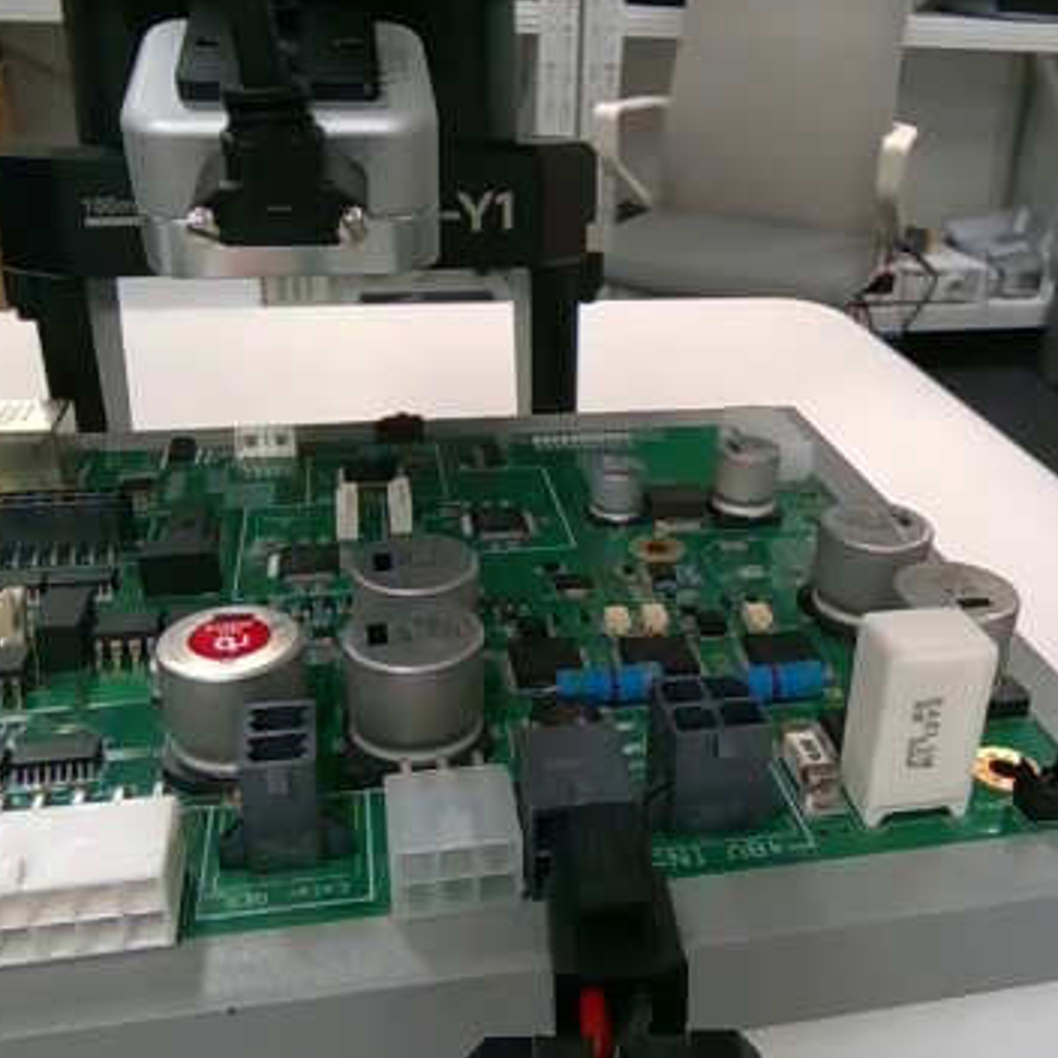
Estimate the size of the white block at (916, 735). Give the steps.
Physical span ≈ 2.4 cm
Opposite edges: (906, 808), (933, 612)
Apparent span = √((933 − 906)² + (808 − 612)²) = 198 px
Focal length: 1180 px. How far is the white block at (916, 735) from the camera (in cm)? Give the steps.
Depth = focal length × physical span ÷ apparent span = 1180 × 2.4 ÷ 198 = 14.3 cm
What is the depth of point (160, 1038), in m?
0.114
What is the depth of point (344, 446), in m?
0.250
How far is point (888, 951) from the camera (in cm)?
13.2
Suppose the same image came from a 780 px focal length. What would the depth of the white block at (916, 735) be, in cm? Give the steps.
Depth = focal length × physical span ÷ apparent span = 780 × 2.4 ÷ 198 = 9.5 cm
